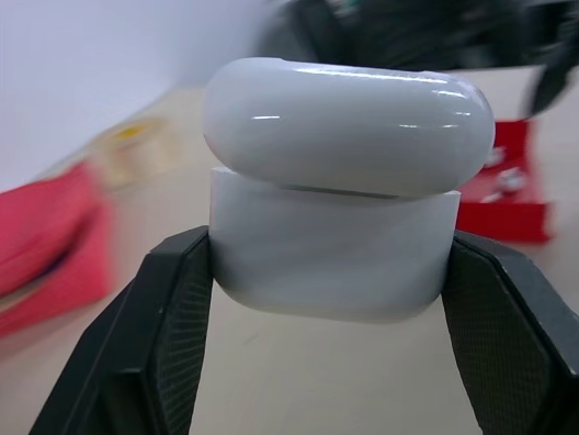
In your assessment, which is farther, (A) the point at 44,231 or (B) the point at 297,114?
(A) the point at 44,231

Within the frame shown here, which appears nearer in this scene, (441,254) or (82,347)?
(82,347)

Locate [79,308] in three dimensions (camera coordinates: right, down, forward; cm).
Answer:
(-16.1, 7.0, 33.5)

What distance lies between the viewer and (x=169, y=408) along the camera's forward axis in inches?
2.59

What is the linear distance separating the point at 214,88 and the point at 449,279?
0.06 m

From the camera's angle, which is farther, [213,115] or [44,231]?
[44,231]

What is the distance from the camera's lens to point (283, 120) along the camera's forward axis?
7.5 centimetres

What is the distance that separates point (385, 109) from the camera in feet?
0.24

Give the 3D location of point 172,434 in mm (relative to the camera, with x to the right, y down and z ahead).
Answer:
(-18, 33, 67)

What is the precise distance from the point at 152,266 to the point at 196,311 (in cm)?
1.2

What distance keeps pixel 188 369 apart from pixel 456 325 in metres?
0.05

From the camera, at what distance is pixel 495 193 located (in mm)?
357

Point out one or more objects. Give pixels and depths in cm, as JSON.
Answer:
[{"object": "white case", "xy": [343, 185], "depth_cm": 8.1}]

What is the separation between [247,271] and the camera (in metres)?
0.09

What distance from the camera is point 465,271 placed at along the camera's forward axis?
85mm

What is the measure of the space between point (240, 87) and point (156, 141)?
49.0cm

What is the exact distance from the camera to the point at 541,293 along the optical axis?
6.7 centimetres

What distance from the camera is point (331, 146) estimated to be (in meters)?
0.07
